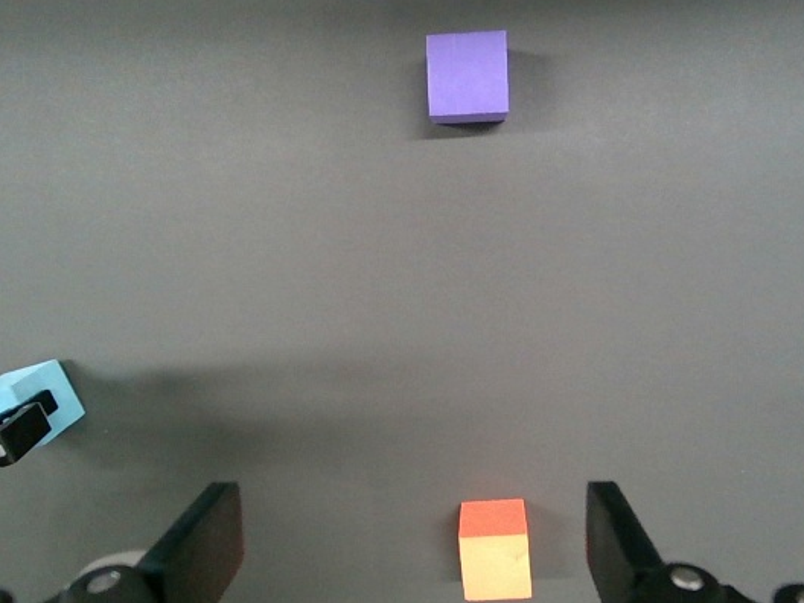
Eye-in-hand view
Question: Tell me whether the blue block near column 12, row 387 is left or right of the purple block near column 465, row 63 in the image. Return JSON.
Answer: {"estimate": "left"}

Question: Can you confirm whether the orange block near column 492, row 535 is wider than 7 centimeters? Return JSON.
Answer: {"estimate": false}

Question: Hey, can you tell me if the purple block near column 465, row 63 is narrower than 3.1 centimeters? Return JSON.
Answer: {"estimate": false}

